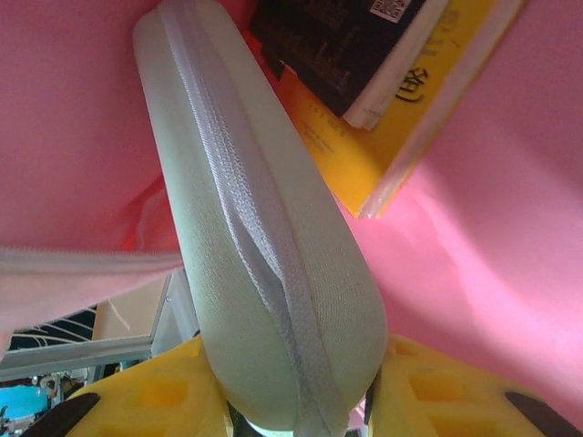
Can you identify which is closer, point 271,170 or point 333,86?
point 271,170

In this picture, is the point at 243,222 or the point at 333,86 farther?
the point at 333,86

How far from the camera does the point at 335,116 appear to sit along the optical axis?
19.6 cm

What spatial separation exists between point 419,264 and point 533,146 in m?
0.08

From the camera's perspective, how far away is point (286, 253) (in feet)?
0.23

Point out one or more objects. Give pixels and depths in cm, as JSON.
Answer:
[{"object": "pale green pencil case", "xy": [274, 272], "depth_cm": 6.8}, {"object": "dark book", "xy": [328, 45], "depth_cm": 20.6}, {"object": "yellow book", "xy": [345, 145], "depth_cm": 20.9}]

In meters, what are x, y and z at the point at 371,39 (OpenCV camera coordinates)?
(0.040, -0.092, 0.180)

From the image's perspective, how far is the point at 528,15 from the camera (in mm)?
150

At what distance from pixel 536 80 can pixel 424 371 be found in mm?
140

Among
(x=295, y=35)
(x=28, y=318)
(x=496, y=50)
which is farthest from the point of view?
(x=295, y=35)

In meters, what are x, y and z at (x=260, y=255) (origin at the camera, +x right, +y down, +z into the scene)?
(-0.006, 0.006, 0.070)

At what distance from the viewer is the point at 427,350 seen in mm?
77

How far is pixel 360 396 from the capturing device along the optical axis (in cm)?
6.8

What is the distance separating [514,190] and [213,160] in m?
0.14

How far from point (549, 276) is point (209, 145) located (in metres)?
0.14

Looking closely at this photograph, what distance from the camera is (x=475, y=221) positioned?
0.551 feet

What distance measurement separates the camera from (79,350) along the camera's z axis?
65.8cm

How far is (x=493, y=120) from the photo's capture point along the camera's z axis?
16.2 centimetres
